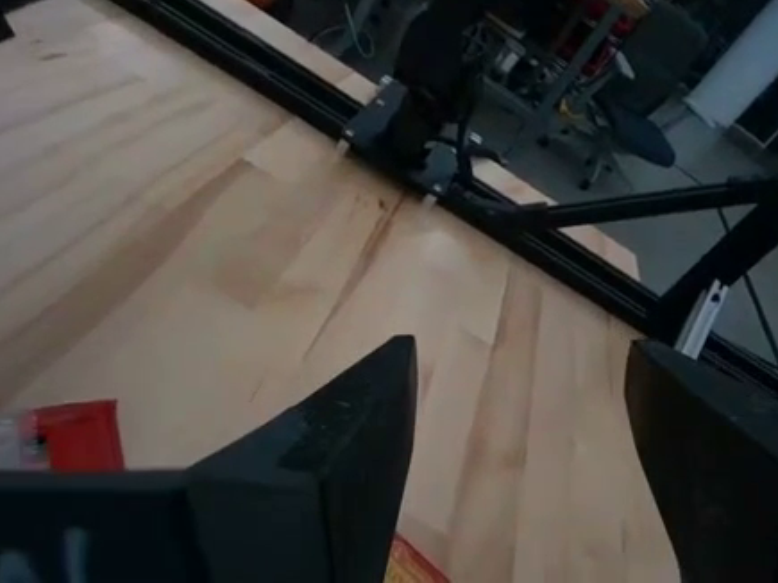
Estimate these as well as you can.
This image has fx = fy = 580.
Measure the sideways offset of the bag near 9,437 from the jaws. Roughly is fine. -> 9 inches left or so.
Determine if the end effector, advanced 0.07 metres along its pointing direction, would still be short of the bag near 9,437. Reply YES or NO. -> YES
